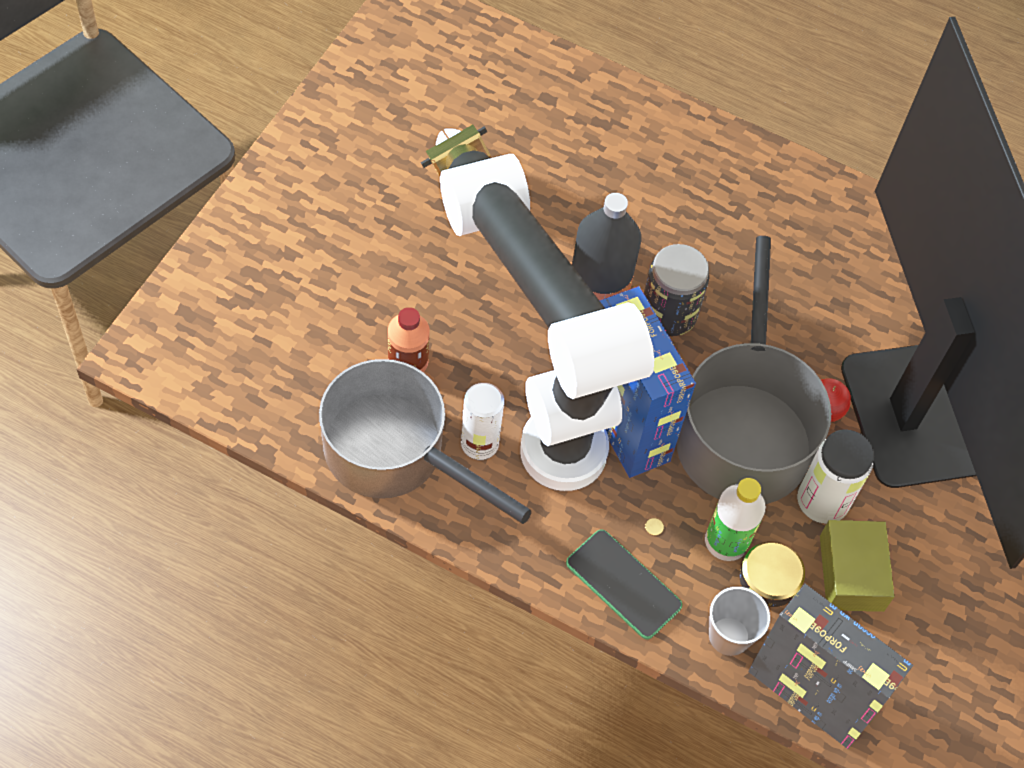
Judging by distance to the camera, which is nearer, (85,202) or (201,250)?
(201,250)

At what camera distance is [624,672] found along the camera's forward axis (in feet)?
9.994

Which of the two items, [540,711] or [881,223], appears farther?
[540,711]

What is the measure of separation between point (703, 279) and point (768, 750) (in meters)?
1.051

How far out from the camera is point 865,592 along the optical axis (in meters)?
2.206

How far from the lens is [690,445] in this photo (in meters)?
2.279

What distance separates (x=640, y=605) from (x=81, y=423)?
1.438m

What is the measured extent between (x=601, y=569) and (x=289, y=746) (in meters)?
0.947

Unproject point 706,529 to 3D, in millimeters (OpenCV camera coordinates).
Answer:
(270, 202, 2297)

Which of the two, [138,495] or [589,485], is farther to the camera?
[138,495]

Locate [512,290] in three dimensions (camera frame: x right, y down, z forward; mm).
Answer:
(1, -139, 2470)

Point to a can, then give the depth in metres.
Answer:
(772, 572), 2.233 metres

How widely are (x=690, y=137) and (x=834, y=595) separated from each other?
80.9 centimetres

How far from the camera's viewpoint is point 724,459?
2.223m

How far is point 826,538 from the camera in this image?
2.264 metres

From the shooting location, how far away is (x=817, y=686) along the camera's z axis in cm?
208.6

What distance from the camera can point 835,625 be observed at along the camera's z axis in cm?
201.8

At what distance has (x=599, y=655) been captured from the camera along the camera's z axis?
10.037ft

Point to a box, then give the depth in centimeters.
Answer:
(857, 565), 222.4 centimeters
